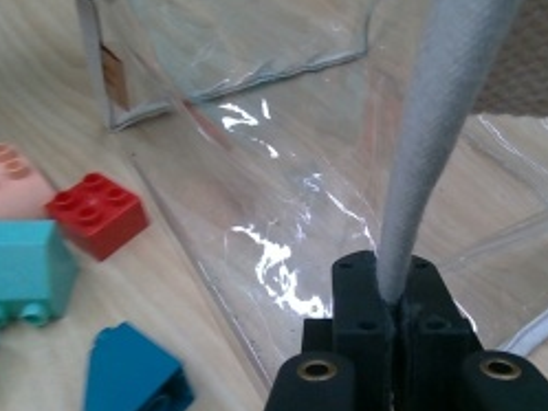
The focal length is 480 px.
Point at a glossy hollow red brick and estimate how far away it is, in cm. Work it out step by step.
Pixel: (95, 209)
Endpoints: (76, 184), (123, 243)
Apparent span = sqrt((123 - 76)^2 + (243 - 184)^2) = 75 px
Real span: about 3.7 cm
Depth = focal length * real span / apparent span = 480 * 3.7 / 75 = 23.7 cm
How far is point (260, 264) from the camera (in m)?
0.234
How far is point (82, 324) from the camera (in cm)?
20.5
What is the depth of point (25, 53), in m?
0.337
